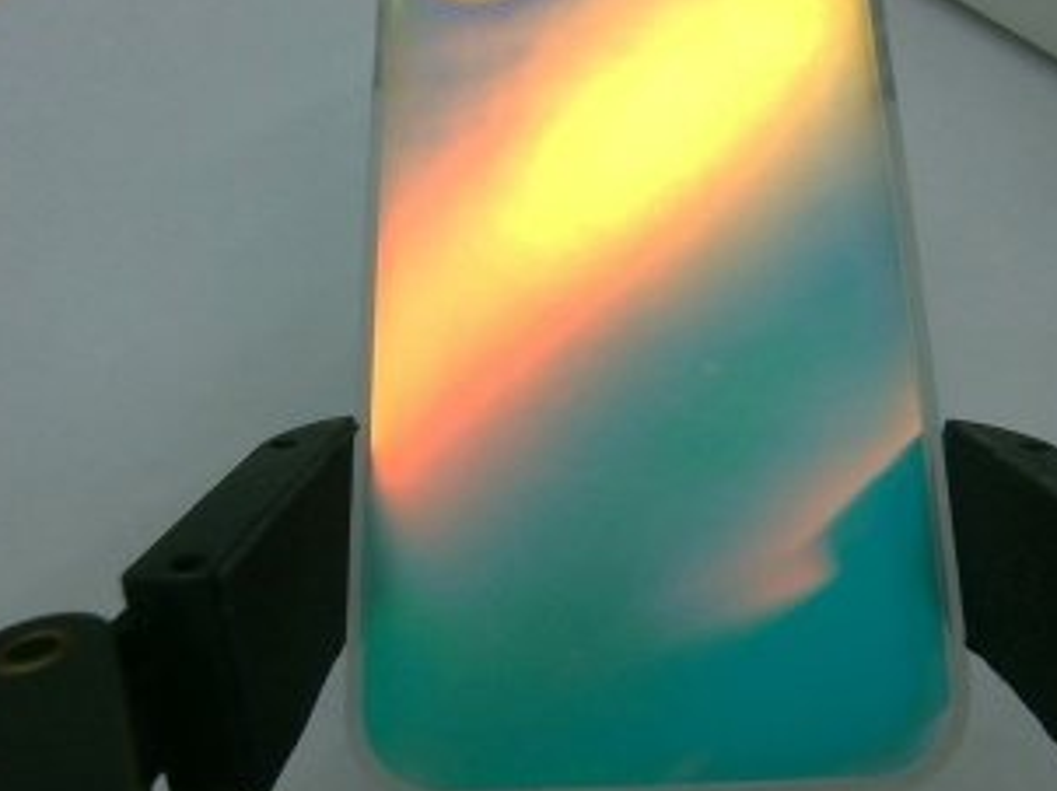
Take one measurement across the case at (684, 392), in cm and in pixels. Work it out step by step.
Actual size ≈ 6.3 cm
Opposite edges: (372, 392), (929, 392)
Apparent size = 929 − 372 = 557 px
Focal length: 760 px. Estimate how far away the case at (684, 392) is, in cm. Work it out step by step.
Depth = focal length × actual size / apparent size = 760 × 6.3 / 557 = 8.6 cm
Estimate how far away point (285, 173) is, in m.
0.207
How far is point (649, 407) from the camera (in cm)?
8.4
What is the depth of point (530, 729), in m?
0.079
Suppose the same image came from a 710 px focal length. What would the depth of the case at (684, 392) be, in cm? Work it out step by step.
Depth = focal length × actual size / apparent size = 710 × 6.3 / 557 = 8.0 cm
